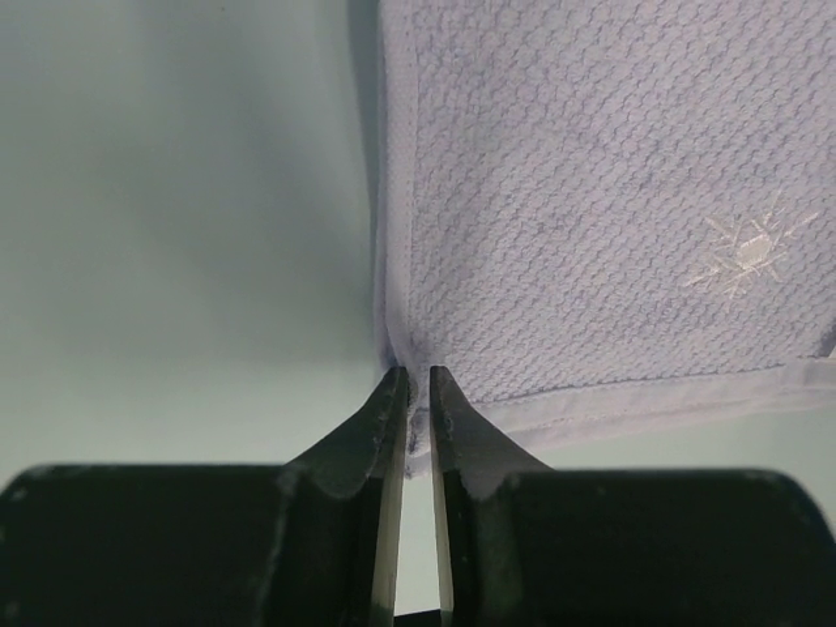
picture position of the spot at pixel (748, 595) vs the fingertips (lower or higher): Lower
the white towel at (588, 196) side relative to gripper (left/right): Right
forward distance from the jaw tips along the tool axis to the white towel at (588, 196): 0.032 meters
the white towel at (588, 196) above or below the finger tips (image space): Above
